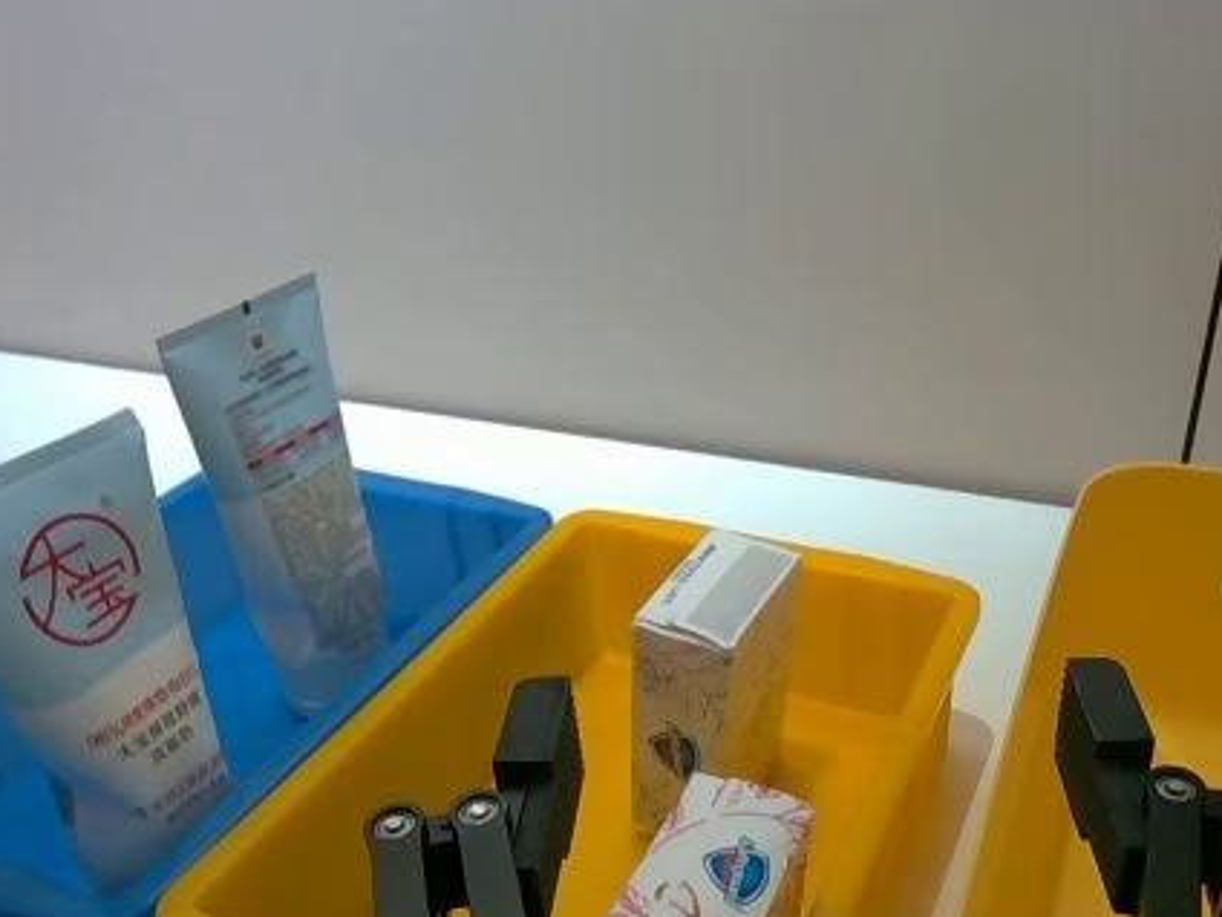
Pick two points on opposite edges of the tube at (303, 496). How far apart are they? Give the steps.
True size ≈ 4.6 cm
Edge pixels: (224, 525), (354, 478)
Apparent size = √((354 − 224)² + (525 − 478)²) = 138 px
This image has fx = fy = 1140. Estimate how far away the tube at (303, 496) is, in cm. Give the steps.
Distance = focal length × true size ÷ apparent size = 1140 × 4.6 ÷ 138 = 38.0 cm
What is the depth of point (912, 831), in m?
0.40
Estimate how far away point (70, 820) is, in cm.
34.4
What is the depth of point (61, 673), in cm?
31.3
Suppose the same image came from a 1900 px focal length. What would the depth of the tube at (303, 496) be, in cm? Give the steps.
Distance = focal length × true size ÷ apparent size = 1900 × 4.6 ÷ 138 = 63.3 cm
